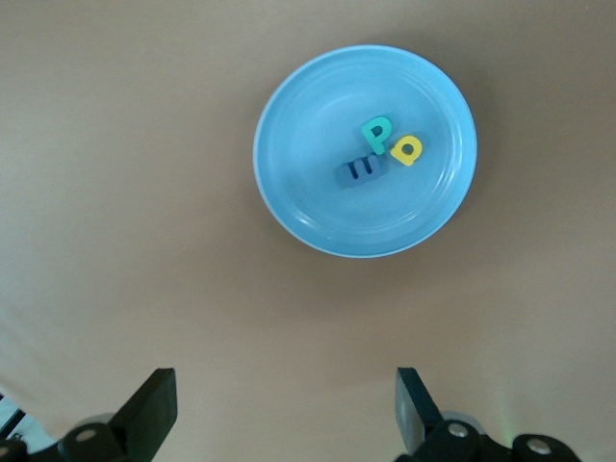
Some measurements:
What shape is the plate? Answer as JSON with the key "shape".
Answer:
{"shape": "round"}
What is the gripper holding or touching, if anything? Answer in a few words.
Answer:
Nothing; it's empty.
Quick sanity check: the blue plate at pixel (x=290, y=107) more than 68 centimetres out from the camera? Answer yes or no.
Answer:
no
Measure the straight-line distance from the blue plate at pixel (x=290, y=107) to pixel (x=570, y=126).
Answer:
24.7 centimetres
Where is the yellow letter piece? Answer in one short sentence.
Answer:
The yellow letter piece is on the blue plate, next to the green letter.
